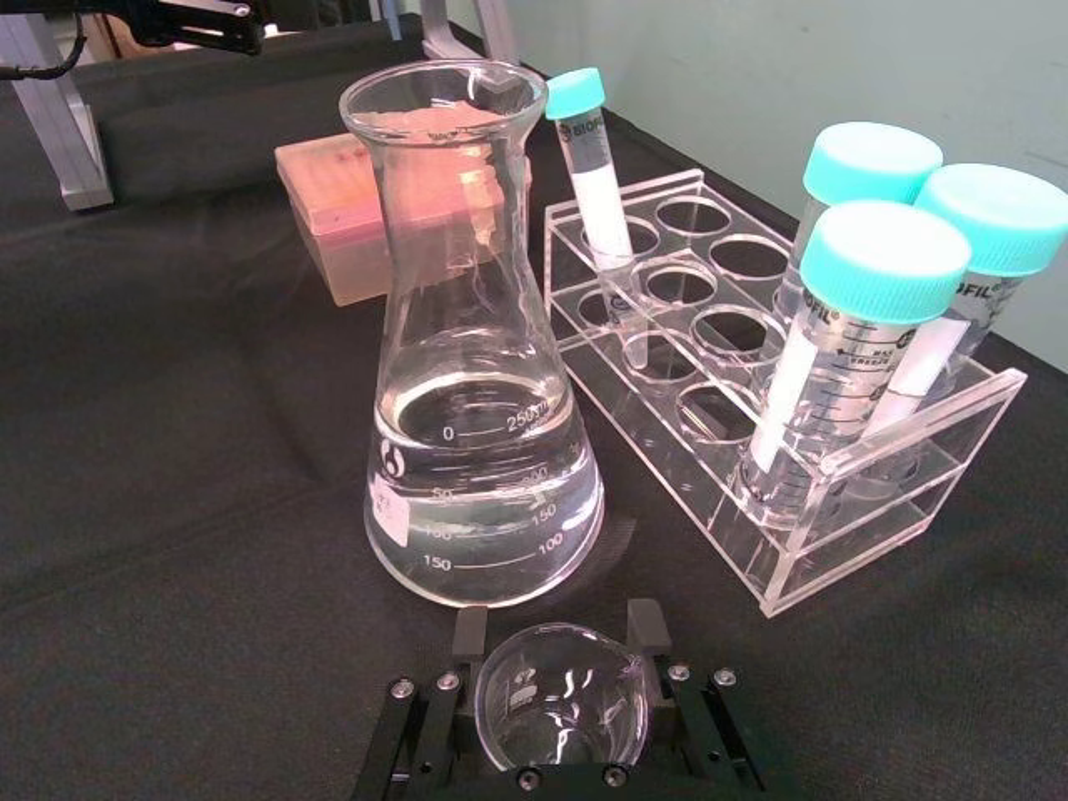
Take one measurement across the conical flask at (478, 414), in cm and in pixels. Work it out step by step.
Actual size ≈ 15.8 cm
Edges: (456, 57), (490, 607)
Size in the image = √((490 - 456)² + (607 - 57)²) = 551 px
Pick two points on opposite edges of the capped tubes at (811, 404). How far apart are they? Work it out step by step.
Actual size ≈ 9.7 cm
Edges: (758, 512), (910, 207)
Size in the image = √((910 - 758)² + (512 - 207)²) = 341 px
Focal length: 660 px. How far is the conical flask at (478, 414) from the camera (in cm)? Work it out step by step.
Depth = focal length · actual size / size in the image = 660 · 15.8 / 551 = 18.9 cm
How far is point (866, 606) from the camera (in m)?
0.22
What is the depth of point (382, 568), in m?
0.23
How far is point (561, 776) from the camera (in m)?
0.10
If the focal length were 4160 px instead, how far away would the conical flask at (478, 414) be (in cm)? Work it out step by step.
Depth = focal length · actual size / size in the image = 4160 · 15.8 / 551 = 119.3 cm
